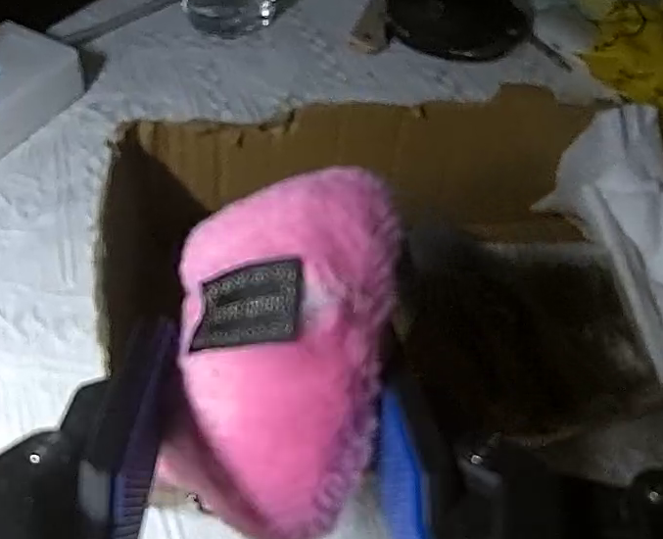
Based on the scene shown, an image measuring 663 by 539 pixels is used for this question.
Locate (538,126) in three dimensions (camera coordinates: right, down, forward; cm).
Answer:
(9.0, -5.9, 24.4)

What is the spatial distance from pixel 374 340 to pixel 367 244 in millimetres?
18

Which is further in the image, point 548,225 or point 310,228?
point 548,225

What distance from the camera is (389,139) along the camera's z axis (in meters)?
0.232

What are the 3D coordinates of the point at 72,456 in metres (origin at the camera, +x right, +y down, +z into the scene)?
(-0.036, 0.028, 0.079)

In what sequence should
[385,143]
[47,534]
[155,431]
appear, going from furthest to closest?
[385,143], [155,431], [47,534]

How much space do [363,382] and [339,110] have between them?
0.137 metres

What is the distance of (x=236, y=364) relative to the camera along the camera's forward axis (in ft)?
0.329

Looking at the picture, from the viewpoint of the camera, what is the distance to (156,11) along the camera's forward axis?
367 millimetres

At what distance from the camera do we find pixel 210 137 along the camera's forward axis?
211 millimetres

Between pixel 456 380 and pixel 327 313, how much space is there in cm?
11.7

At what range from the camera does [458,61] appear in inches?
14.55

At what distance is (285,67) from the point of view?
1.130ft

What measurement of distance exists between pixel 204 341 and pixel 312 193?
3.5 centimetres

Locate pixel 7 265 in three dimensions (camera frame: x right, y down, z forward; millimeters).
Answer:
(-139, 1, 233)

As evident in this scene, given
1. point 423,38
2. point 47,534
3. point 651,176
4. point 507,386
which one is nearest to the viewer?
point 47,534

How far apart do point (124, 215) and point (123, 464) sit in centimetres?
13.3

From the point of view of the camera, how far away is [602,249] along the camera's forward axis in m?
0.241

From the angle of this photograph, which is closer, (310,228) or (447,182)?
(310,228)

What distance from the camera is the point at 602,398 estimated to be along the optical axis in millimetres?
203

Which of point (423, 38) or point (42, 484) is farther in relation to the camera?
point (423, 38)

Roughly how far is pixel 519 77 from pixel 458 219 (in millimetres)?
157

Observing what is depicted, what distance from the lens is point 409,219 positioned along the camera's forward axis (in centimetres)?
26.7
